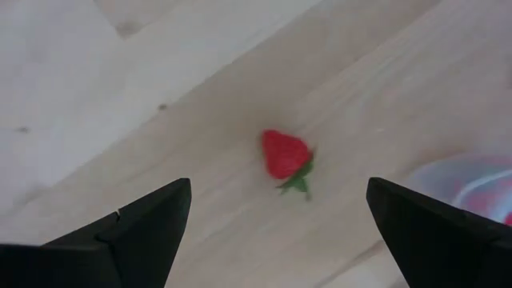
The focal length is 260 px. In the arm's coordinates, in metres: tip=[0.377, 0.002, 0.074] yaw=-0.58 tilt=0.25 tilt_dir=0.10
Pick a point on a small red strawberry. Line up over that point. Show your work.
Small red strawberry: pixel (289, 155)
Spot straight below the gripper: (250, 151)
Offset right in the picture ≈ 0.021 m
Offset up in the picture ≈ 0.002 m
Picture right, in the arm's axes = (cos(yaw), sin(yaw)) = (cos(-0.58), sin(-0.58)) = (0.836, -0.548)
Picture up, in the arm's axes = (-sin(yaw), cos(yaw)) = (0.548, 0.836)
Move = offset right × picture right + offset up × picture up = 0.021 × (0.836, -0.548) + 0.002 × (0.548, 0.836) = (0.019, -0.010) m
New position = tip + move = (0.377, 0.002) + (0.019, -0.010) = (0.396, -0.008) m
Distance to move = √(0.019² + (-0.010)²) = 0.021 m
Lined up already (within 0.02 m)? 0.021 ≥ 0.02, so no
